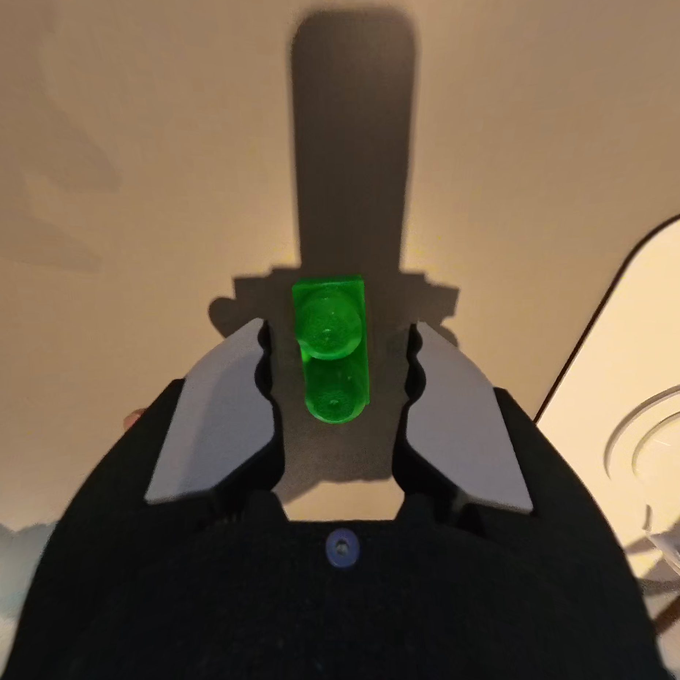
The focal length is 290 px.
### Could you tell me how far apart the grey worktop at pixel (140, 142) and the green two-stud plastic block at pixel (332, 350) really are?
~12.1 centimeters

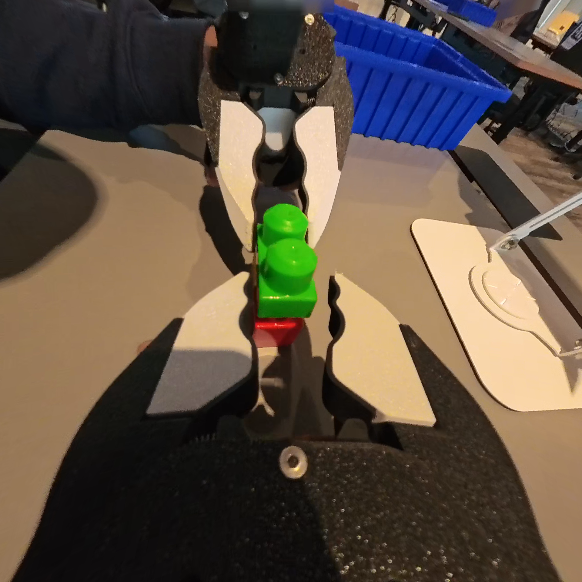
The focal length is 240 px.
### Could you tell me how far apart the blue bin at pixel (409, 94) and the red block at pixel (275, 334) really are?
~43.6 centimeters

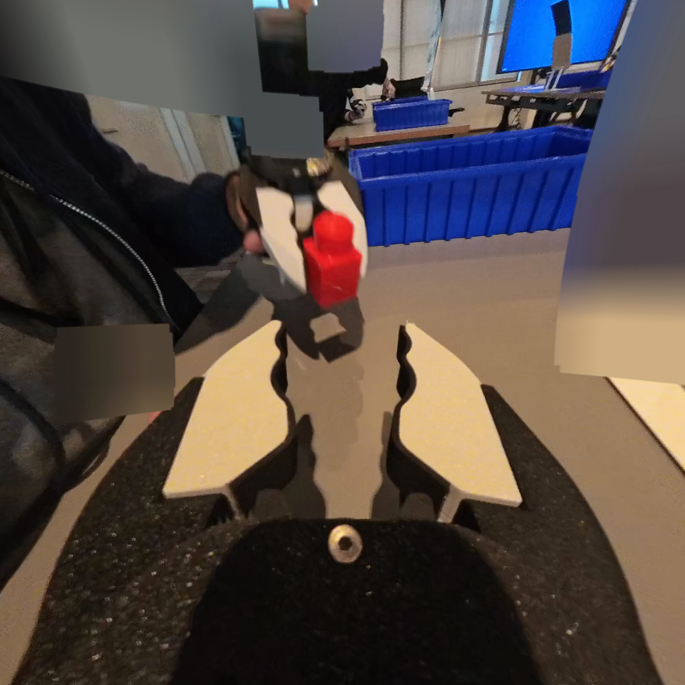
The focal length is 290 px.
### Could you tell me how far apart the blue bin at pixel (471, 185) and the spot at pixel (514, 0) really are?
~614.3 centimeters

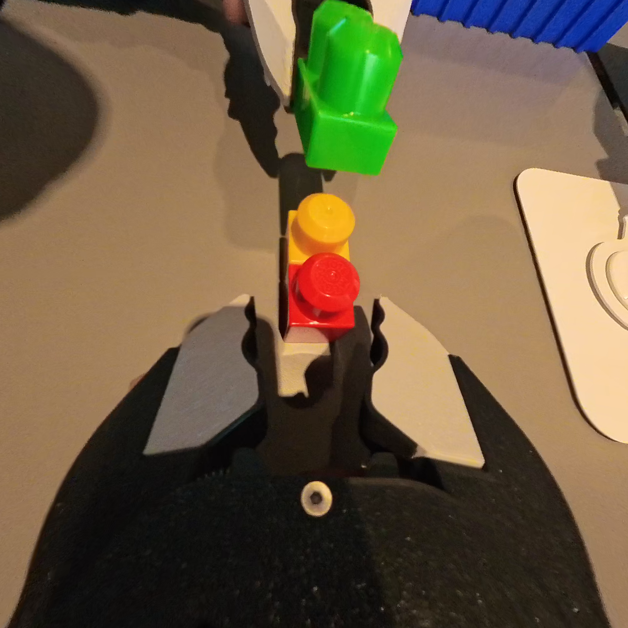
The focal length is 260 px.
### Could you tell me how far apart the green block at pixel (346, 95) and the yellow block at pixel (322, 227) really are?
~4.5 centimeters

